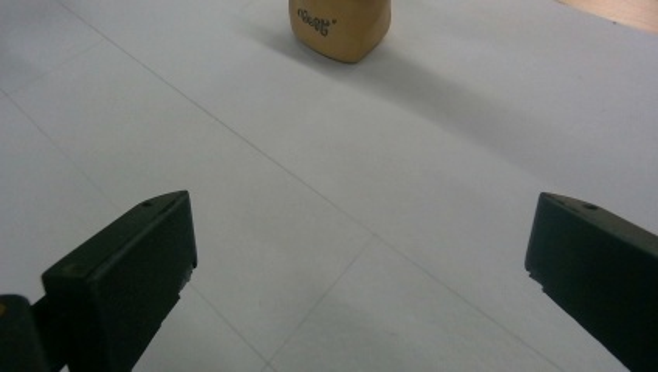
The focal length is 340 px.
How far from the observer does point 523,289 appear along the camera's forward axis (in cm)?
18.8

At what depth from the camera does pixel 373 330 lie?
7.06 inches

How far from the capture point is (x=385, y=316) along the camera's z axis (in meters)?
0.183

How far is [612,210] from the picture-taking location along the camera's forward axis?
0.689 ft

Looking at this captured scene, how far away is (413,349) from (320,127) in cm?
15.6

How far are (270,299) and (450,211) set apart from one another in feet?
0.399

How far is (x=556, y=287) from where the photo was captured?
0.272ft

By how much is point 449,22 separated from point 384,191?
0.623 ft

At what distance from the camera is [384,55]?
286 mm

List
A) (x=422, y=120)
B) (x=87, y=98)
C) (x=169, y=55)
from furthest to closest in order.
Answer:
(x=169, y=55) > (x=87, y=98) > (x=422, y=120)

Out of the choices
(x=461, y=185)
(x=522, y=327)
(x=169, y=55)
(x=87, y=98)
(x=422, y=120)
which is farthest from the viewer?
(x=169, y=55)

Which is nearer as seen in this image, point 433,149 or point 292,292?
point 292,292

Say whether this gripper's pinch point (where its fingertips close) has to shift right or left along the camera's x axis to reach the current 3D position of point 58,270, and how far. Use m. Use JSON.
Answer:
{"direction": "left", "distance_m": 0.055}

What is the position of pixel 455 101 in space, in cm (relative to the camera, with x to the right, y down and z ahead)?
(9.7, -6.4, 25.8)

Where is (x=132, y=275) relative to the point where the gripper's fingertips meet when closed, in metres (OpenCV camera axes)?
(-0.047, 0.011, -0.047)

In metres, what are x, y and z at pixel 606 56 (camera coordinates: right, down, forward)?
(0.231, -0.108, 0.279)

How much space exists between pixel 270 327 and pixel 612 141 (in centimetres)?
26.1

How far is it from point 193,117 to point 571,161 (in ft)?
0.898

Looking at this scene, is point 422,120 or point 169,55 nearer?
point 422,120

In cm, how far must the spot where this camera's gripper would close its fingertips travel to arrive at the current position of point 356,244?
9.6

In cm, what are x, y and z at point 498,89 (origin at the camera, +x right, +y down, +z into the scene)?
(13.4, -7.6, 26.4)

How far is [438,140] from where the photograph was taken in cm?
24.0

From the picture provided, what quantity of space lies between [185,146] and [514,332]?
0.780ft

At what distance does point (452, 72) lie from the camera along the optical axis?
0.898 feet

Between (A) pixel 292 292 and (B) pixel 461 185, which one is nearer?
(A) pixel 292 292

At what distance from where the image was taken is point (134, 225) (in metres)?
0.072

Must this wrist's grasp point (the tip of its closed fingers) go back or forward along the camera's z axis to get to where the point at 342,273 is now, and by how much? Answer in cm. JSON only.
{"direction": "forward", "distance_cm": 8.3}
